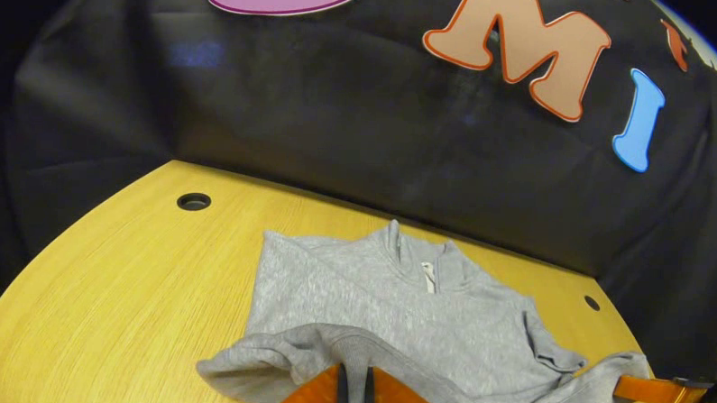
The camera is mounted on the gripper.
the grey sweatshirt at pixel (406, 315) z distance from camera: 28 centimeters
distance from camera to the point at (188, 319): 21 centimeters
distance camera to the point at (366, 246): 39 centimeters
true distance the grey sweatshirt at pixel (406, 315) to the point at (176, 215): 34 centimeters
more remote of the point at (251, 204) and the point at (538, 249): The point at (538, 249)
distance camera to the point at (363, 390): 10 centimeters
